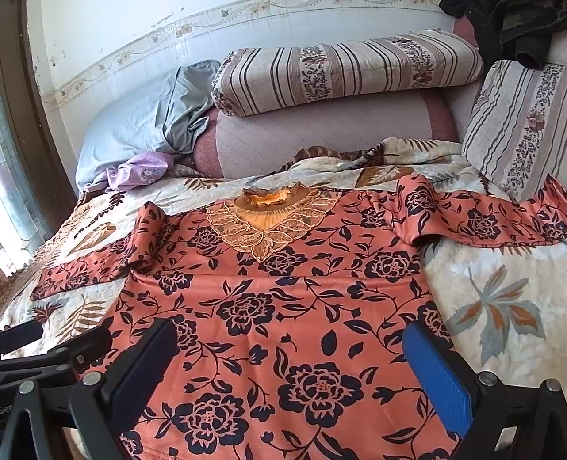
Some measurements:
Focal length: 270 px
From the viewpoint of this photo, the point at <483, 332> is 23.4 cm away.
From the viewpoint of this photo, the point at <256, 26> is 77.8 cm away.
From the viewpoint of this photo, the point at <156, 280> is 39.8 cm away.
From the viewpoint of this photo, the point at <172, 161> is 76.0 cm away.
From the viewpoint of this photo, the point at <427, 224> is 36.3 cm away.
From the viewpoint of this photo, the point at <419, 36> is 56.5 cm away.
